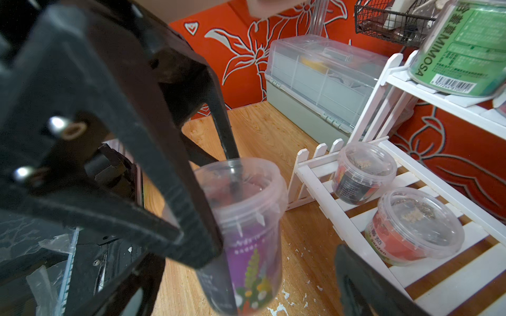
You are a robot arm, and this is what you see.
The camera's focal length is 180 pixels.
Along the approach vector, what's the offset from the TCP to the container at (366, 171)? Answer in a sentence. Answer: Along where the gripper points, the separation between its tips and the container at (366, 171) is 13.9 centimetres.
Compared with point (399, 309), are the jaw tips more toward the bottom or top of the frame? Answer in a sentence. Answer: The jaw tips are nearer the top of the frame than point (399, 309).
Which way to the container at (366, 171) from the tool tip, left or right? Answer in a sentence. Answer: Compared with the jaws, the container at (366, 171) is off to the right.
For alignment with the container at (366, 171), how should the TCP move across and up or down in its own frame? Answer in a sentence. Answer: Move the gripper 15.6 centimetres to the right and 3.7 centimetres down.
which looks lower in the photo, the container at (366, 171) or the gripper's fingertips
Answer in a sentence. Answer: In the photo, the gripper's fingertips appear lower than the container at (366, 171).
